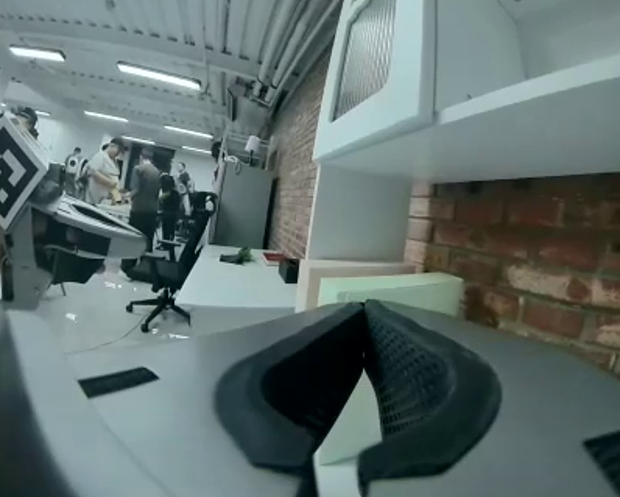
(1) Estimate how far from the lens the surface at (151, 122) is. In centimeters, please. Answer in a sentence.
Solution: Measured from the camera, the surface at (151, 122) is 452.1 cm away.
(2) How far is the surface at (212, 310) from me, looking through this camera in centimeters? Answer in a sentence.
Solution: The distance between the lens and the surface at (212, 310) is 97.2 cm.
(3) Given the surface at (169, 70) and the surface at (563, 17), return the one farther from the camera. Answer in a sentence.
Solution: Comparing the surface at (169, 70) with the surface at (563, 17), the object at greater depth is the surface at (169, 70).
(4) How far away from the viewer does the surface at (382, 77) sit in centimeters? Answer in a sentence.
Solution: From the viewpoint of this photo, the surface at (382, 77) is 22.6 cm away.
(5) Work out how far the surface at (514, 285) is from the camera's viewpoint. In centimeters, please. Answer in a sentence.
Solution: The surface at (514, 285) is at a depth of 33.9 cm.
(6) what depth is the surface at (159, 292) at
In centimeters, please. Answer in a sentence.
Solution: The estimated depth of the surface at (159, 292) from the camera is 210.8 cm.
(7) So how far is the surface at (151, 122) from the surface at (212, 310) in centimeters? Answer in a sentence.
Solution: The segment joining the surface at (151, 122) and the surface at (212, 310) has a length of 558.5 cm.
